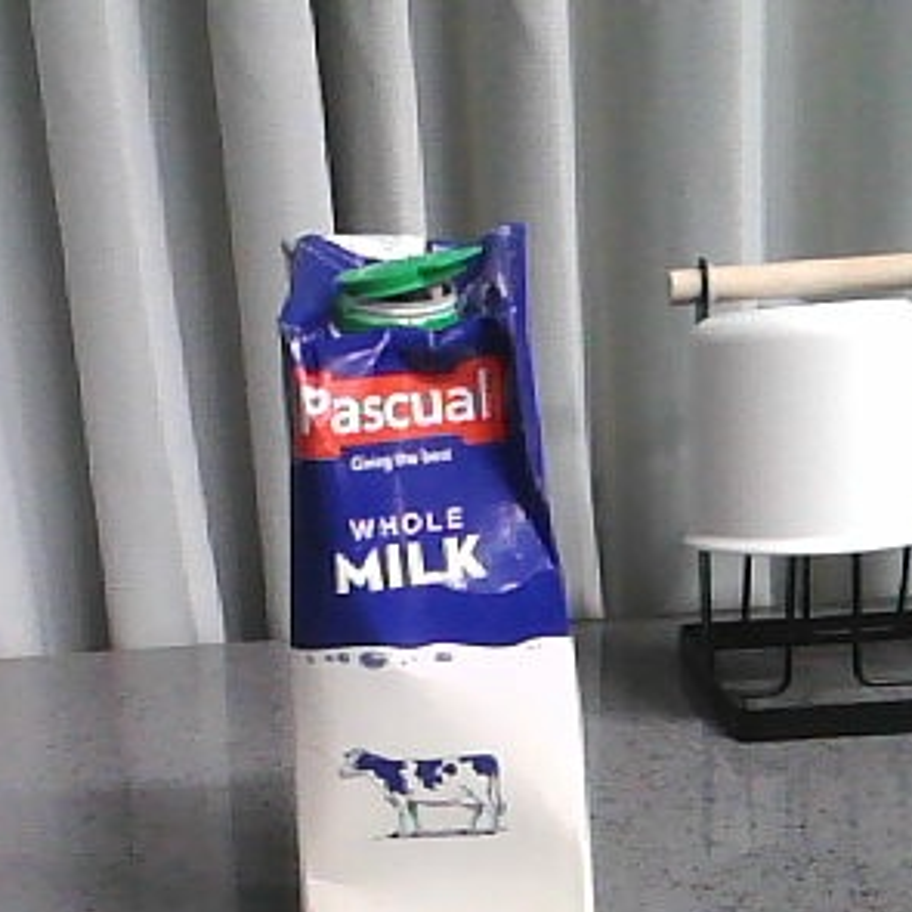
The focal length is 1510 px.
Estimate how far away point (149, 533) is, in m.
0.77
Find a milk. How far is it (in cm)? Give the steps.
Position in the image: (428, 622)
Endpoints: (293, 644), (574, 628)
Size in pixels = sqrt((574 - 293)**2 + (644 - 628)**2) = 281 px
Physical size ~ 6.7 cm
Distance = focal length * physical size / size in pixels = 1510 * 6.7 / 281 = 36.0 cm
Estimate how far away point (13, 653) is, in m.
0.79
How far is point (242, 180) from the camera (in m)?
0.72
